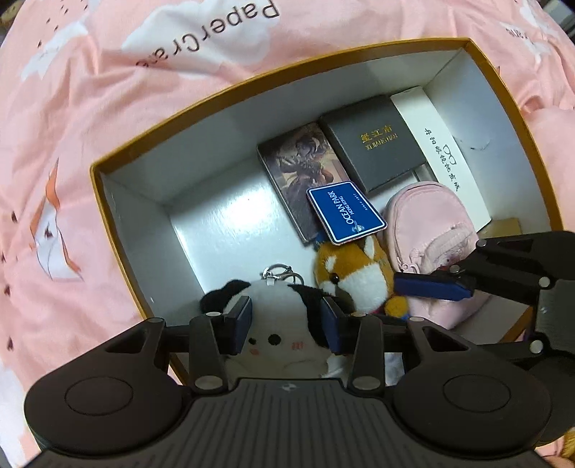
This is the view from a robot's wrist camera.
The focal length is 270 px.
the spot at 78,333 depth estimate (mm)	169
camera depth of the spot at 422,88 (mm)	213
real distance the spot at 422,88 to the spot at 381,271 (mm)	197
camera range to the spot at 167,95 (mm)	201
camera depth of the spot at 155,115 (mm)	198
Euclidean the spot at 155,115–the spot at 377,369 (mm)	244
